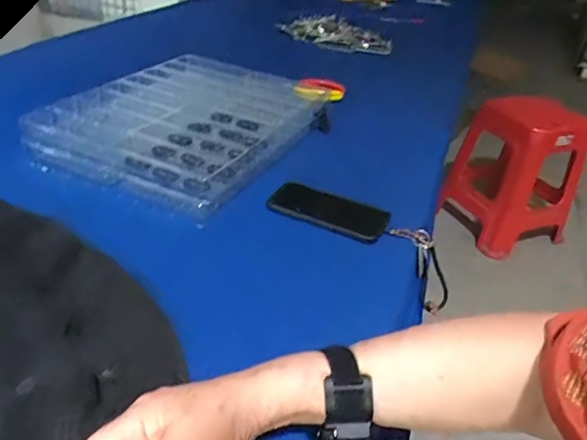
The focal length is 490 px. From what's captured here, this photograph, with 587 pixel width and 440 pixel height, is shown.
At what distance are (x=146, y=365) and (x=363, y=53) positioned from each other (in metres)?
1.258

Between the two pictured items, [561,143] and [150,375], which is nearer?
[150,375]

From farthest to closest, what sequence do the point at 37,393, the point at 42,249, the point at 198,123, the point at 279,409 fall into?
1. the point at 198,123
2. the point at 42,249
3. the point at 37,393
4. the point at 279,409

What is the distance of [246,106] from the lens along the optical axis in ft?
2.926

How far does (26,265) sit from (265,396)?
14.05 inches

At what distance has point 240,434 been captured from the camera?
33.8cm

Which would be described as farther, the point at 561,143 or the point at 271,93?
the point at 561,143

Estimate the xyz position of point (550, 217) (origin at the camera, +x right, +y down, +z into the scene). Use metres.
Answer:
(1.144, -0.009, 2.189)

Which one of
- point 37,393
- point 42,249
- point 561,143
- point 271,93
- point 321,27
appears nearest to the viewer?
point 37,393

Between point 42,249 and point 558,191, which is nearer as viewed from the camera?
point 42,249

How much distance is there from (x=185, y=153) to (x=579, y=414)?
1.894 ft

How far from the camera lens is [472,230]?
2280 millimetres

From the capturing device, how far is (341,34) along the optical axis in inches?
61.10

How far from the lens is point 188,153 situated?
0.723 m

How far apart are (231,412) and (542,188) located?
2149 mm

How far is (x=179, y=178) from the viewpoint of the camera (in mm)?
674

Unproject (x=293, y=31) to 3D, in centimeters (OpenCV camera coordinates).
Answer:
(0.1, -59.3, 154.9)

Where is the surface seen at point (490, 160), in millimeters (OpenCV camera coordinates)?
(883, -265, 2208)

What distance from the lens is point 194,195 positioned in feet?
2.201

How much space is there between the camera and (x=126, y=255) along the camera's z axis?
92.0 centimetres

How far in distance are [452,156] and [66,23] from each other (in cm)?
198.6

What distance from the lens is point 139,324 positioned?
49.1 cm

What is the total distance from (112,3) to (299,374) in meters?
2.631
